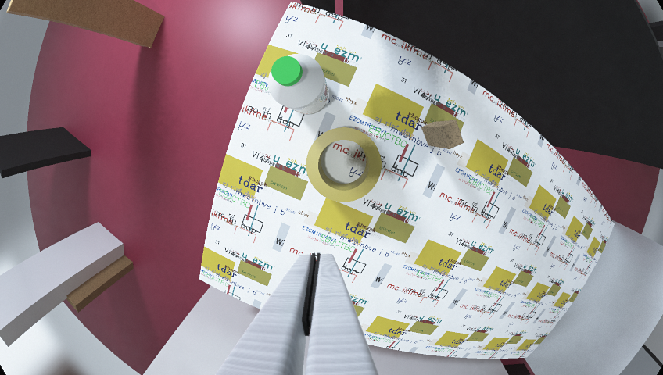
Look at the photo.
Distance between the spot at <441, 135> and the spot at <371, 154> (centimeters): 11
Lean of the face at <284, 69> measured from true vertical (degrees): 90
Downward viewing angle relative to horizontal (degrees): 76
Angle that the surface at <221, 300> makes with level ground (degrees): 90
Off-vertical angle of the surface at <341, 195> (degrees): 90
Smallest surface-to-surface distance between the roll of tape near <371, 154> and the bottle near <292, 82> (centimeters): 4
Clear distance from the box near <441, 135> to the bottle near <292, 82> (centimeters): 16
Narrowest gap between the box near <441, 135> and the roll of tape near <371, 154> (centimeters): 9
